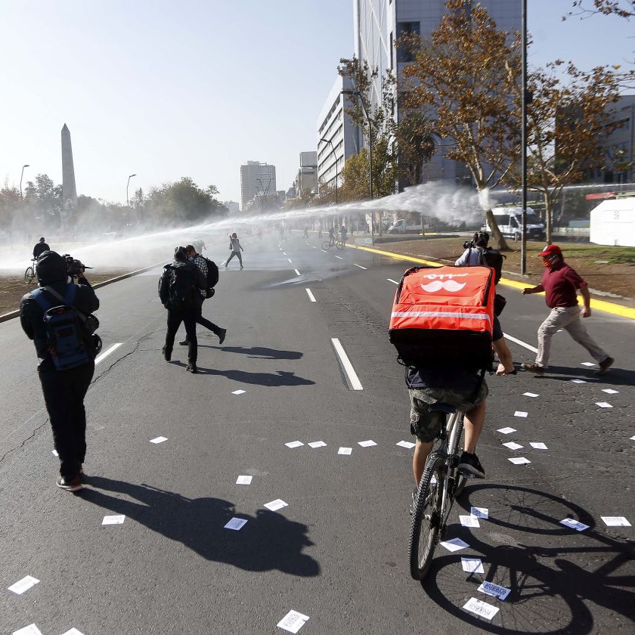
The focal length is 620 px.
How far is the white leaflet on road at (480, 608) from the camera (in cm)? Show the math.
Endpoints: (465, 602), (496, 615)
True size ≈ 16.2 cm
Apparent size = √((496 - 465)² + (615 - 602)²) = 34 px
Distance = focal length × true size / apparent size = 620 × 16.2 / 34 = 295.4 cm
